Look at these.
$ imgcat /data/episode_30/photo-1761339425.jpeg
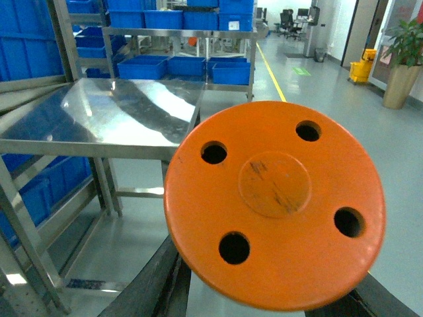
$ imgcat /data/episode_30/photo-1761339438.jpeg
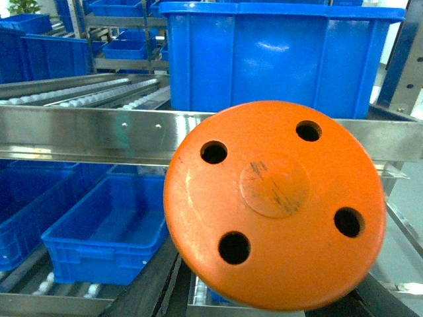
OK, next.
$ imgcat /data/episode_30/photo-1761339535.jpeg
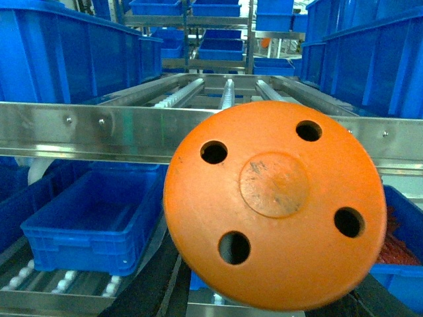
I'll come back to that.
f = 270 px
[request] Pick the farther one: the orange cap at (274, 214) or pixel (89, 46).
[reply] pixel (89, 46)
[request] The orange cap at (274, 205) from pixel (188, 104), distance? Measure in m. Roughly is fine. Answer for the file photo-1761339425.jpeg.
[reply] roughly 0.87 meters
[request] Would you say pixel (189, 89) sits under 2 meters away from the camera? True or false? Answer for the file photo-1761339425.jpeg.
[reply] true
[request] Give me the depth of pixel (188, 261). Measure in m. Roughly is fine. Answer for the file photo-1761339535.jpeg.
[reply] roughly 0.07 meters
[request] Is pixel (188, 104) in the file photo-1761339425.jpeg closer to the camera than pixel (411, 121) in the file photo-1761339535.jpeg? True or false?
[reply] false
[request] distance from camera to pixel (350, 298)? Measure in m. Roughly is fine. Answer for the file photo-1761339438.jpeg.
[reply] roughly 0.07 meters
